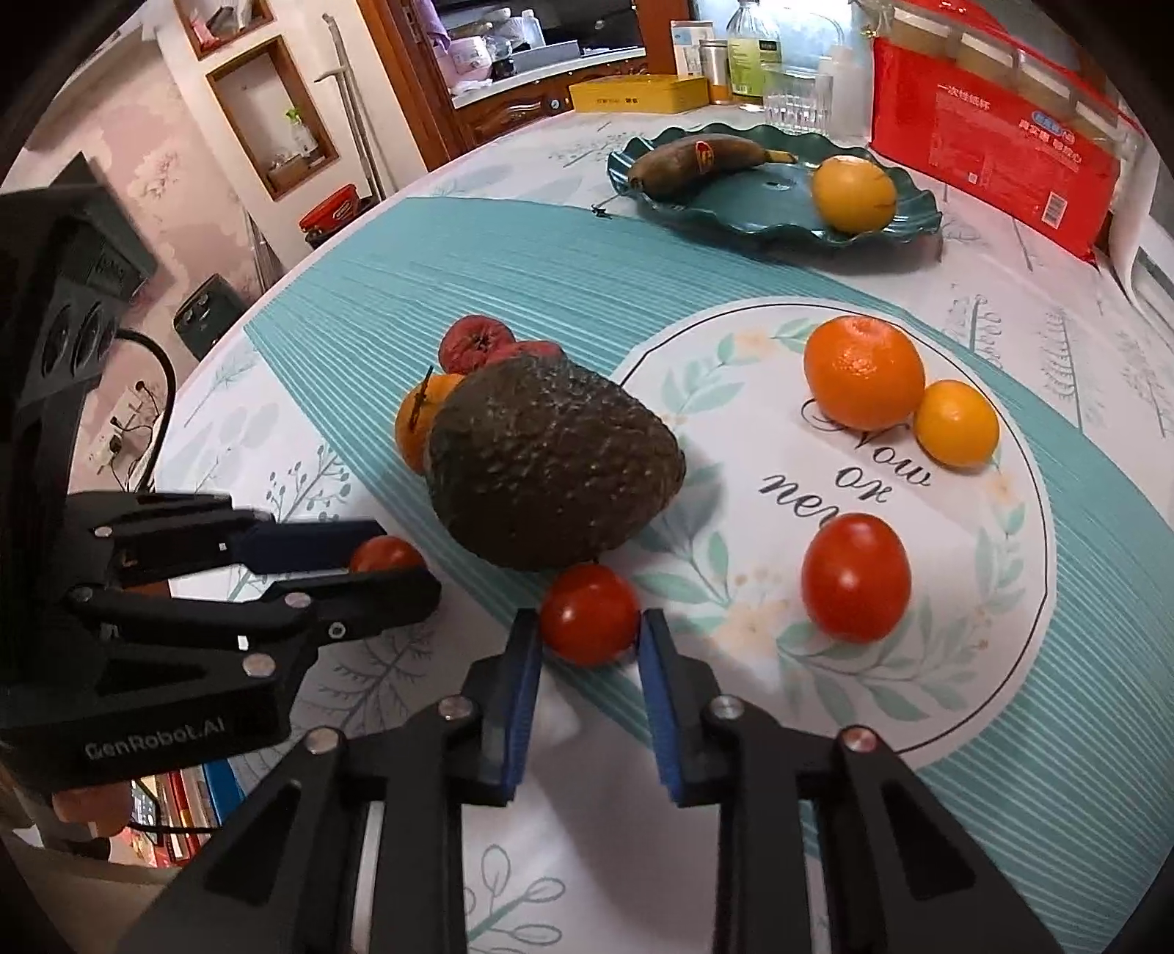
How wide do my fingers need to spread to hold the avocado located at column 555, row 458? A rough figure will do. 6 cm.
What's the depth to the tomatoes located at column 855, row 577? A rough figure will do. 10 cm.
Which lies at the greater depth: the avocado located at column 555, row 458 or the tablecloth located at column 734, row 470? The tablecloth.
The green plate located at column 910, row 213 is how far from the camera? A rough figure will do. 20 cm.
